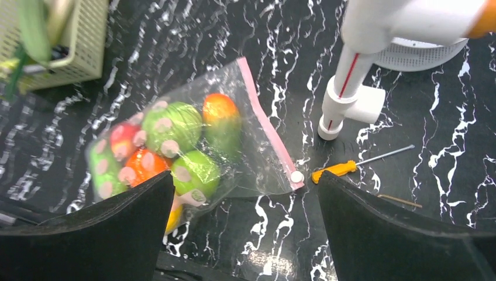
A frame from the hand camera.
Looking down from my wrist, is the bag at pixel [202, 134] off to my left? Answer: Yes
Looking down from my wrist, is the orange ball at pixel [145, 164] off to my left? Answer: Yes
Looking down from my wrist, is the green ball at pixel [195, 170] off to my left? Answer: Yes
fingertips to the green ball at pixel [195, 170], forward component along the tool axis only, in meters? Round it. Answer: 0.12 m
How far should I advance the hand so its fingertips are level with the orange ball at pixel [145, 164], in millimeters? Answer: 130 mm
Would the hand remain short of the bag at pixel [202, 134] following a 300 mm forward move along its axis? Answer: No
